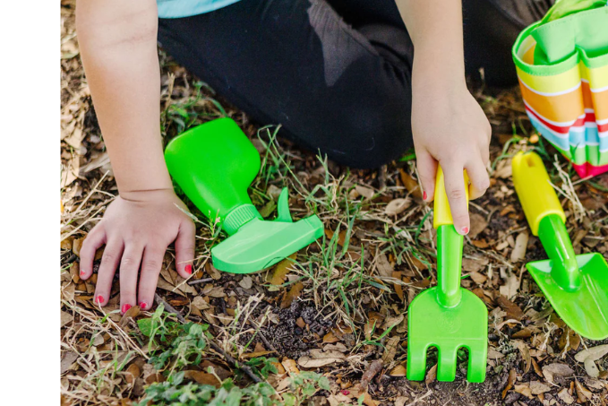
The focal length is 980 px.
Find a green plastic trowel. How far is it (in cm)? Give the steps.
Pixel: (562, 268)
Edge pixels: (516, 155), (603, 338)
Apparent span = √((603 − 516)² + (338 − 155)²) = 203 px
True span ≈ 19.6 cm
Distance from the camera = focal length × true span ÷ apparent span = 980 × 19.6 ÷ 203 = 94.6 cm
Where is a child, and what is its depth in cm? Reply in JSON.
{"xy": [291, 17], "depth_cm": 101.0}
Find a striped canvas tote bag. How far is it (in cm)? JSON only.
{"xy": [596, 67], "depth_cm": 95.1}
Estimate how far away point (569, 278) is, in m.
0.94
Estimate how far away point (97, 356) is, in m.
0.88
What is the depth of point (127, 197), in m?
0.93
